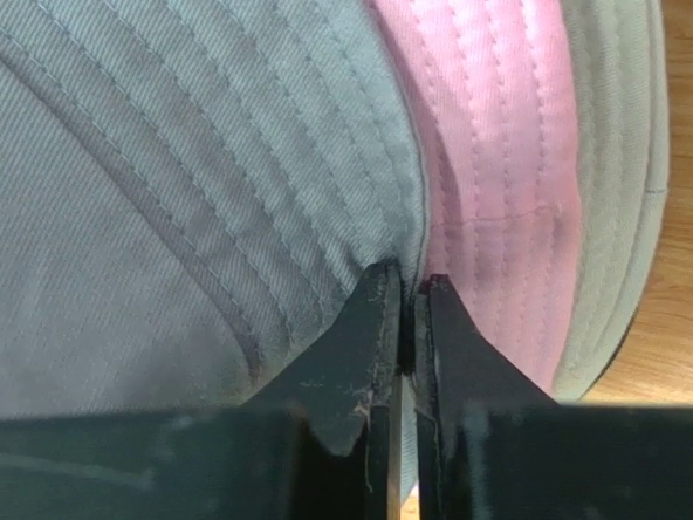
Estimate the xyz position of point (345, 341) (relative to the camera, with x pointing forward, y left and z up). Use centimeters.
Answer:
(10.8, 0.0, -1.1)

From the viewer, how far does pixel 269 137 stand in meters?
0.134

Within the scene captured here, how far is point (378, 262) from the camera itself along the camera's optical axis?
0.143 m

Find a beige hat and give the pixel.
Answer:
(613, 48)

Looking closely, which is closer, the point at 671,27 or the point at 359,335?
the point at 359,335

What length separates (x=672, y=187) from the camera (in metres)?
0.254

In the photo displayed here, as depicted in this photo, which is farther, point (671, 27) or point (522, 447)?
point (671, 27)

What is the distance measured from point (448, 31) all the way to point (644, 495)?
109 mm

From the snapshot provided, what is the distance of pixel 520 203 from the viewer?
0.140 m

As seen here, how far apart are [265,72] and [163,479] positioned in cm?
10.6

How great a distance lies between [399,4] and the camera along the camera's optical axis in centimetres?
12.7

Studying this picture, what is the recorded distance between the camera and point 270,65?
0.428ft

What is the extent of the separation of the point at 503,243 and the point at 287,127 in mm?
46

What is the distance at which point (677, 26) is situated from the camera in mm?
249

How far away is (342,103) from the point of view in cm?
13.4

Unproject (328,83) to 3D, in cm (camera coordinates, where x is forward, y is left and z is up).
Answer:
(13.2, 0.3, 3.1)

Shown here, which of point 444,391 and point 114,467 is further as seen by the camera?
point 444,391
